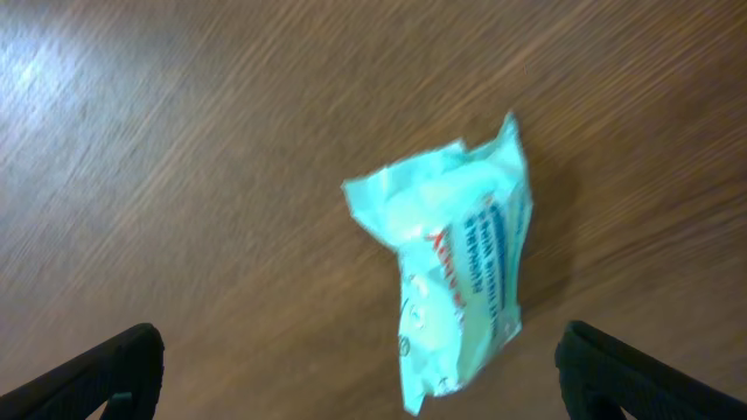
**How far are the fingers' ends from the teal packet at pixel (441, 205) in centimeters? Roughly is fine. Write numbers in words.**
Six centimetres

